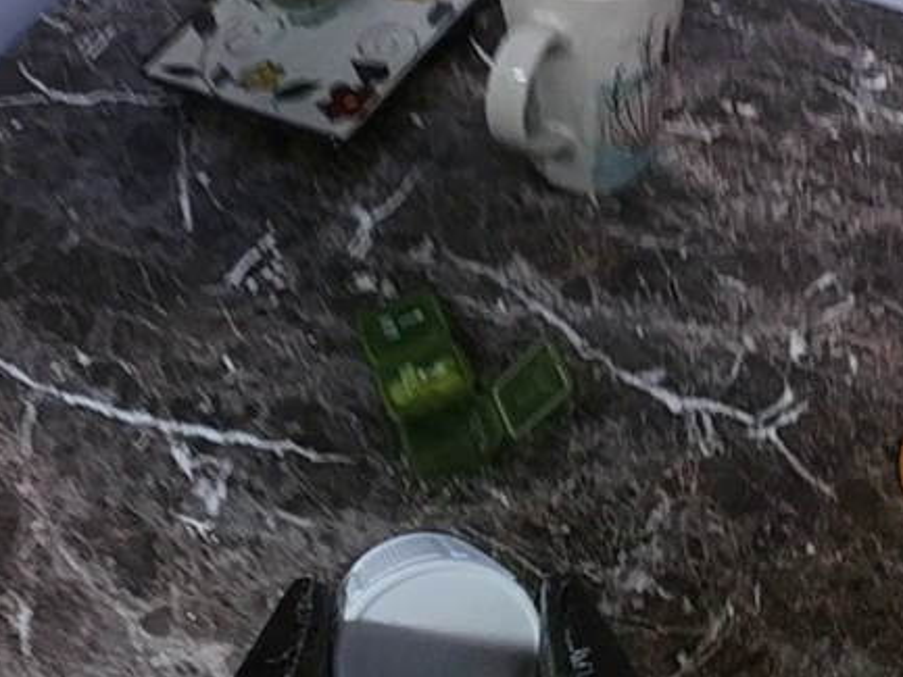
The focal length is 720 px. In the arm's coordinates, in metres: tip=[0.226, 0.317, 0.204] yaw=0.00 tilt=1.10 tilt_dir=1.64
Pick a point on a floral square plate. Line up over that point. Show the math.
Floral square plate: at (313, 69)
Where the gripper would land: (433, 610)
Gap right in the image: about -0.108 m
Gap up in the image: about 0.369 m
Image right, in the arm's axes = (cos(yaw), sin(yaw)) = (cos(0.00), sin(0.00)) = (1.000, 0.000)
Image up, in the arm's axes = (-sin(yaw), cos(yaw)) = (0.000, 1.000)
Move = gap right * image right + gap up * image up = -0.108 * (1.000, 0.000) + 0.369 * (0.000, 1.000) = (-0.108, 0.369) m
Goal = tip + move = (0.226, 0.317) + (-0.108, 0.369) = (0.118, 0.686) m
Distance to move = sqrt((-0.108)^2 + 0.369^2) = 0.384 m
Lined up before moving (within 0.02 m)? 0.384 >= 0.02, so no
